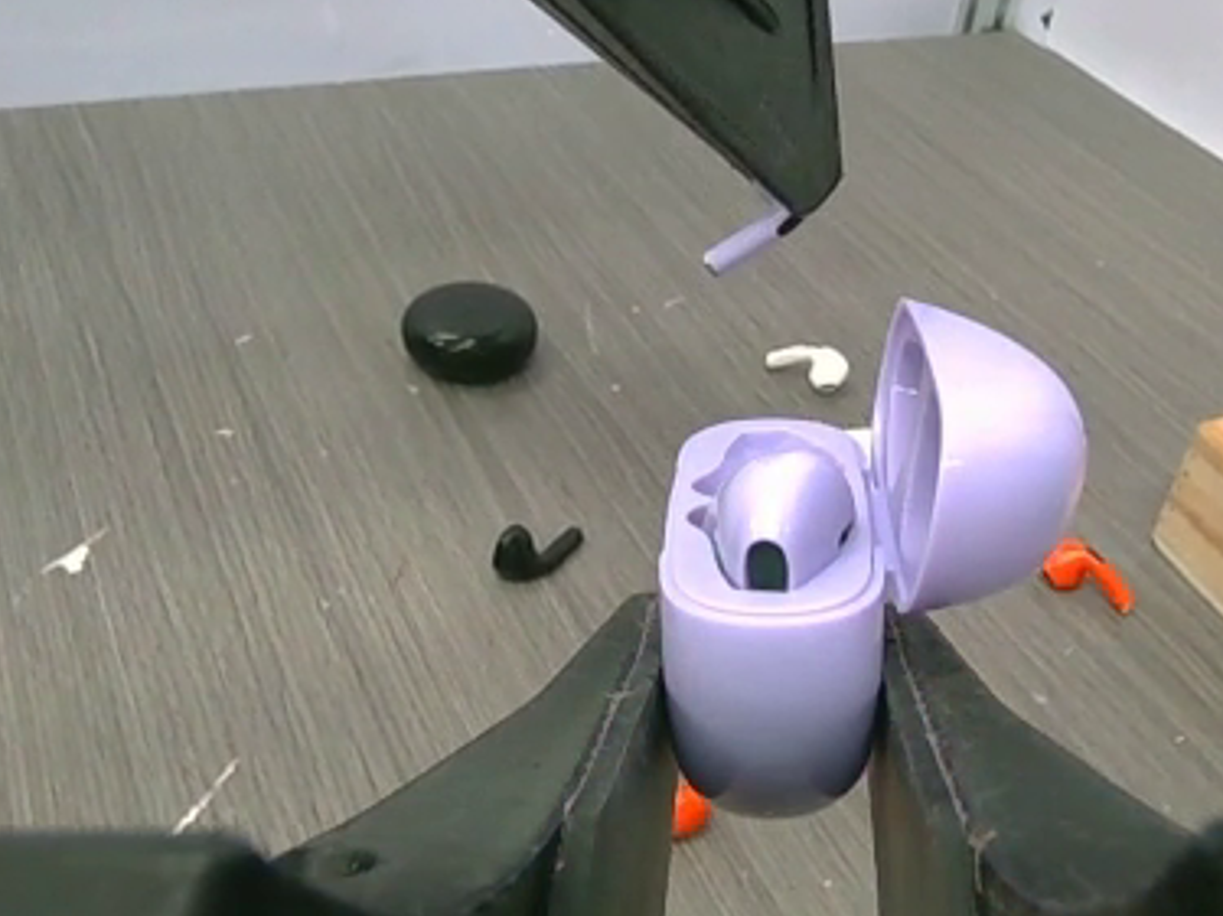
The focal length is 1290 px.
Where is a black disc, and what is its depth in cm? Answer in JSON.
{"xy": [468, 327], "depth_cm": 46.2}
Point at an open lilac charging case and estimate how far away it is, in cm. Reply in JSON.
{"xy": [774, 673], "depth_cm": 10.9}
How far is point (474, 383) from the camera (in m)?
0.466
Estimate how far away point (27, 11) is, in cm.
61.5
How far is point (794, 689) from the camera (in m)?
0.110
